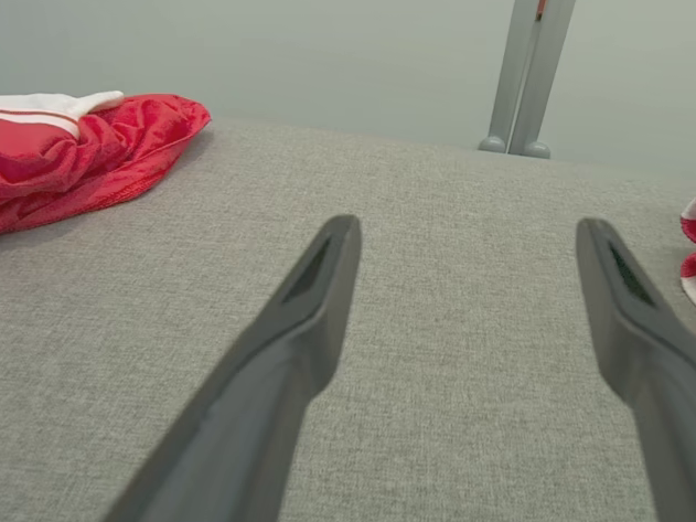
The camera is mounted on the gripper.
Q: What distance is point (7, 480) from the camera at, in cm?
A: Approx. 21.0 centimeters
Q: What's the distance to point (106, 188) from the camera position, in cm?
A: Approx. 33.3 centimeters
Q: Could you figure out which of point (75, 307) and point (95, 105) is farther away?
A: Point (95, 105)
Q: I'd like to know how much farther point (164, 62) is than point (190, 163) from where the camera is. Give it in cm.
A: Approx. 36.1 centimeters
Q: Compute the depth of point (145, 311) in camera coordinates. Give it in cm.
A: Approx. 26.9 centimeters
